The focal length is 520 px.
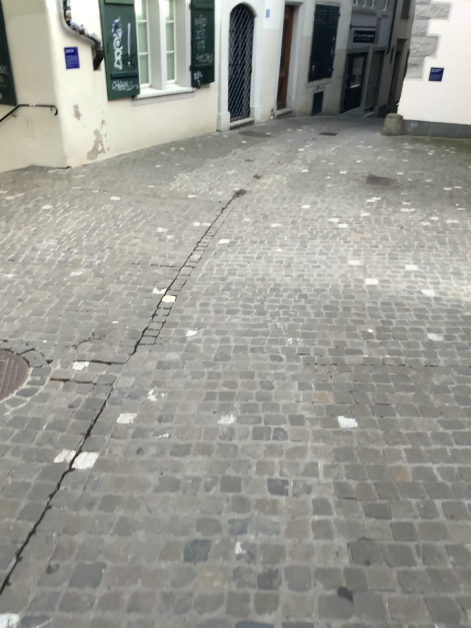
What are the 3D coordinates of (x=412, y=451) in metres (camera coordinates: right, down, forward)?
(0.76, 0.62, 2.22)

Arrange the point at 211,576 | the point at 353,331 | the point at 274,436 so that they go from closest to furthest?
1. the point at 211,576
2. the point at 274,436
3. the point at 353,331

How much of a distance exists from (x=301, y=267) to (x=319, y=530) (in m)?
2.75

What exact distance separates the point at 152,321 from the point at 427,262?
95.2 inches

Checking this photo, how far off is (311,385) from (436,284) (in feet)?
5.92

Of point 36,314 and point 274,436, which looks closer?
point 274,436

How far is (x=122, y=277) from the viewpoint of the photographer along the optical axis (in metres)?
4.13

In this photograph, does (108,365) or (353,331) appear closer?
(108,365)

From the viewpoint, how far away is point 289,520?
1.88m

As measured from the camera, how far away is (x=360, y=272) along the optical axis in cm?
422

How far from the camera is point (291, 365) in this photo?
2.93 m

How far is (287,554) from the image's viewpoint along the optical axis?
1.73 m

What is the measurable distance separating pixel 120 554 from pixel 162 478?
38cm

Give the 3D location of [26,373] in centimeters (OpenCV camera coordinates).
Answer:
(-113, 36, 282)

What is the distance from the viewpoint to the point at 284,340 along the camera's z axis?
10.5ft

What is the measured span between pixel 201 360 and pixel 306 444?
934mm

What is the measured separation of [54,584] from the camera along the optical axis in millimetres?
1648

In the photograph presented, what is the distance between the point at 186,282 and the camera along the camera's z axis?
4074 mm

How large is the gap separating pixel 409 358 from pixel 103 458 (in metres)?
1.78

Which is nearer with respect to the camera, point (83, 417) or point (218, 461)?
point (218, 461)

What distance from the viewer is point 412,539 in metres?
1.79

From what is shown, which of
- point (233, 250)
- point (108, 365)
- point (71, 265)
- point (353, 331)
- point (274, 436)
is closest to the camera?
point (274, 436)

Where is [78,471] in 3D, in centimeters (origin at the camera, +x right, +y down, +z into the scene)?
(-64, 67, 213)
